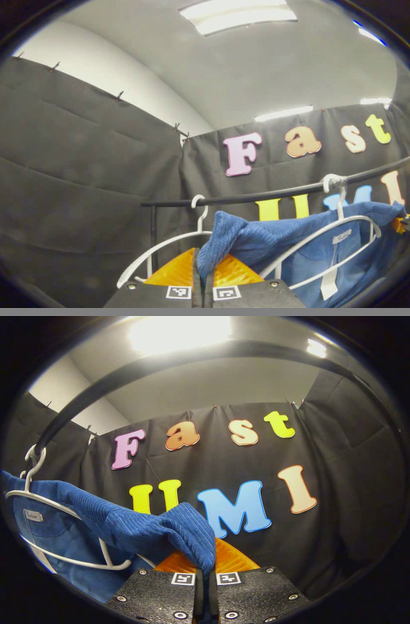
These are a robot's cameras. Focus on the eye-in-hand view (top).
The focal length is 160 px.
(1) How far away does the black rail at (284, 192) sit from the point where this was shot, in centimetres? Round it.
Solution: 25 centimetres.
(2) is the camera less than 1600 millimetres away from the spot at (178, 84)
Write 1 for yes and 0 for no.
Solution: 0
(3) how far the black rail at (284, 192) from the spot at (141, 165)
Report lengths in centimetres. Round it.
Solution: 89 centimetres.
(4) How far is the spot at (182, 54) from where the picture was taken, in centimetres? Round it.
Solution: 163 centimetres.
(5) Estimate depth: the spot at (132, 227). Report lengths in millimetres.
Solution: 703 millimetres.
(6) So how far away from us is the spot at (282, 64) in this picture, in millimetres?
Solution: 1694 millimetres.
